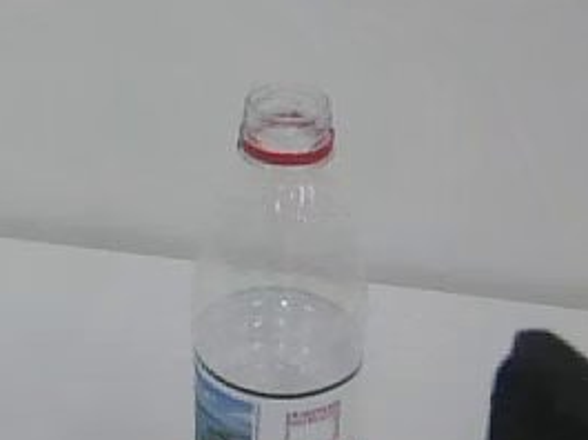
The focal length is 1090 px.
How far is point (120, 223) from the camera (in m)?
0.674
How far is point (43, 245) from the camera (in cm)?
65.9
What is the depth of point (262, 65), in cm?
59.7
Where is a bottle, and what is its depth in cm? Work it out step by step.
Position in the image: (280, 287)
Edge pixels: (194, 354), (361, 362)
Size in the image = √((361 - 194)² + (362 - 354)²) = 167 px
True size ≈ 5.7 cm
Distance = focal length × true size / size in the image = 1090 × 5.7 / 167 = 37.2 cm
